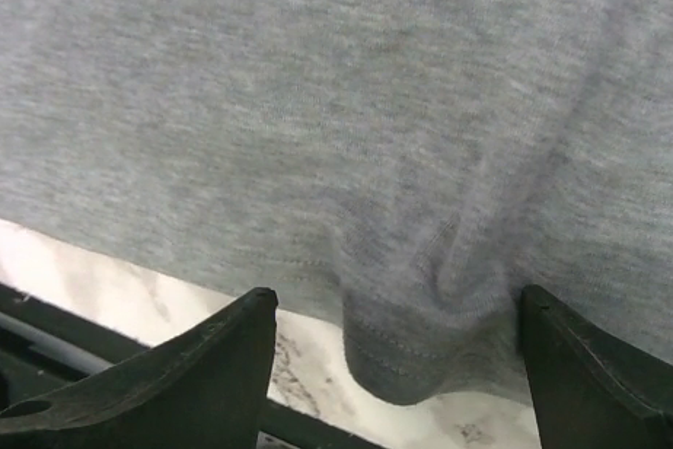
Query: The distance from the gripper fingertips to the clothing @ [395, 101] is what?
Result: 51 mm
